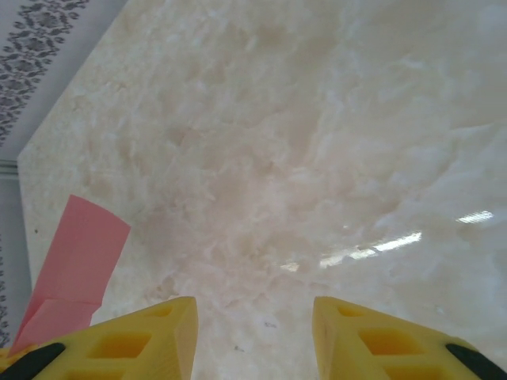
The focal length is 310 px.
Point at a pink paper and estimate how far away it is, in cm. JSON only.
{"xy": [90, 237], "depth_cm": 29.2}
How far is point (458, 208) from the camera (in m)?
0.209
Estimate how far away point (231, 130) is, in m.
0.335
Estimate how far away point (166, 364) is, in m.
0.065
